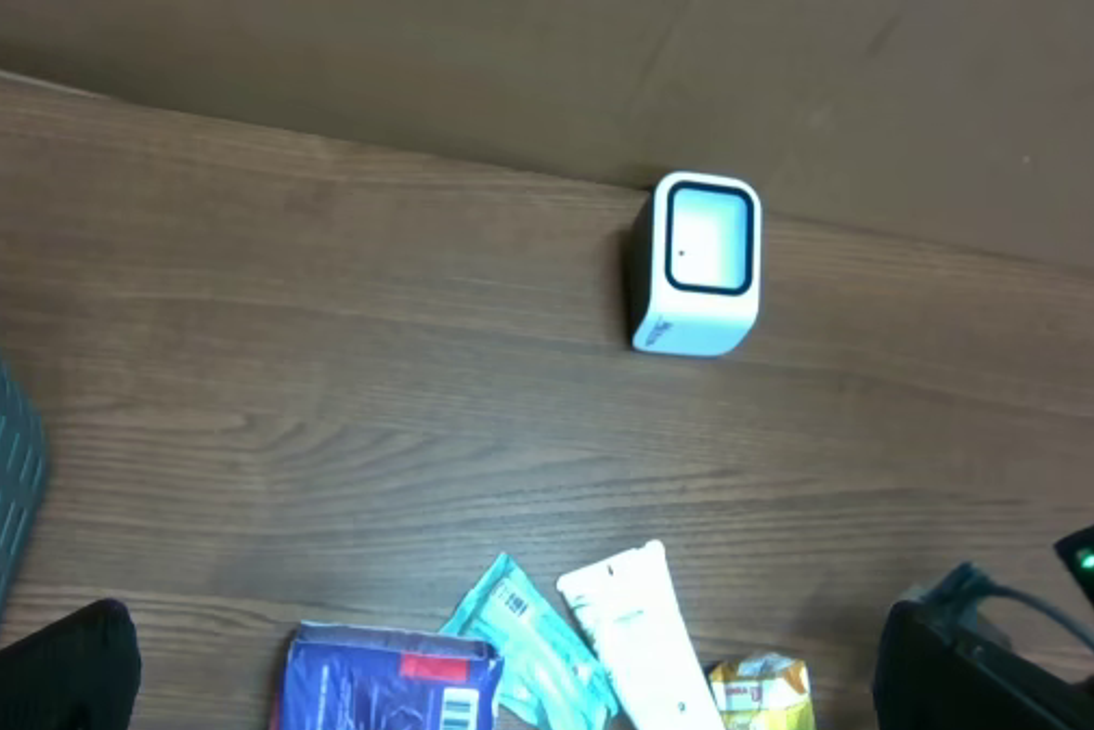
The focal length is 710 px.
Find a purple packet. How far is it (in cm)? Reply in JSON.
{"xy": [388, 692], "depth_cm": 38.1}
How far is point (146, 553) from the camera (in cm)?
44.4
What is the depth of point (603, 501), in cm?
51.9
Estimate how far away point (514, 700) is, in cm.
44.0
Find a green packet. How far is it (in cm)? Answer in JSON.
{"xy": [557, 694], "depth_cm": 43.3}
